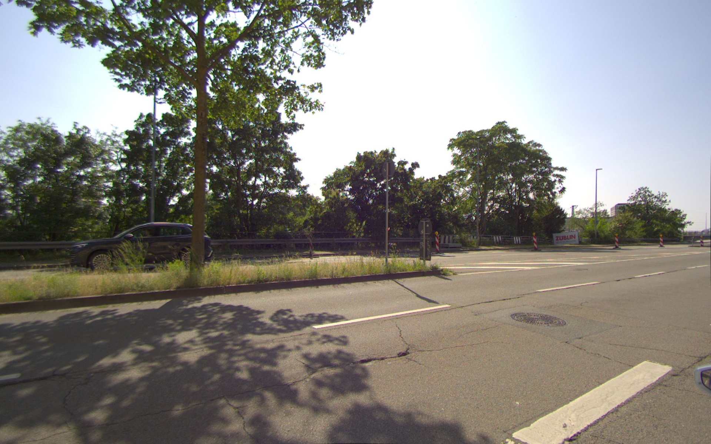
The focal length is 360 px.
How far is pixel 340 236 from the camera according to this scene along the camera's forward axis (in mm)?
26446

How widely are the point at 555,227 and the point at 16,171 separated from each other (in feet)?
192

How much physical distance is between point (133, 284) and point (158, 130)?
16.4 metres

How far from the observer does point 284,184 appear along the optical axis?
93.6 feet

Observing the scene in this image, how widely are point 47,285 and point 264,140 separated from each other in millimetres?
17008

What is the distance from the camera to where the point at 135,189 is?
19.6 meters

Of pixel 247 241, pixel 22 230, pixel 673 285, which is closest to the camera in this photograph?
pixel 673 285

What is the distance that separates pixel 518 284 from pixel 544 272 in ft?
10.7

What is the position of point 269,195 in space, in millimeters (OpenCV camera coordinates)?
(-6036, -1899, 24636)

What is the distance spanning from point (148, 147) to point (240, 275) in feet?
50.0

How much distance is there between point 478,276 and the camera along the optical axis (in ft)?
32.2

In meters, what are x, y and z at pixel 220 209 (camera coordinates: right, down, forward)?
(-9.56, -1.03, 25.38)

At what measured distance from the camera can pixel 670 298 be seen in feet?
24.8

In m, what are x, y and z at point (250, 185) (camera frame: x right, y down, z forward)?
(-7.97, -2.80, 26.89)

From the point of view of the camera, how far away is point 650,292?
811cm

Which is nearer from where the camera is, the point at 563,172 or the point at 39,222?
the point at 39,222

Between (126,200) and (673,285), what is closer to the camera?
(673,285)

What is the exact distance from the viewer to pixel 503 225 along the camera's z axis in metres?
41.9

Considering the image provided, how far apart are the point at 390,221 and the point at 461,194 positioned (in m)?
22.7

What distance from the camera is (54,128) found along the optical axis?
18785 mm

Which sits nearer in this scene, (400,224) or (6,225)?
(6,225)

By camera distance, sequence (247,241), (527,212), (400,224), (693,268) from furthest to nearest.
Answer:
(527,212), (400,224), (247,241), (693,268)

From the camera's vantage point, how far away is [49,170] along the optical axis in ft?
63.0
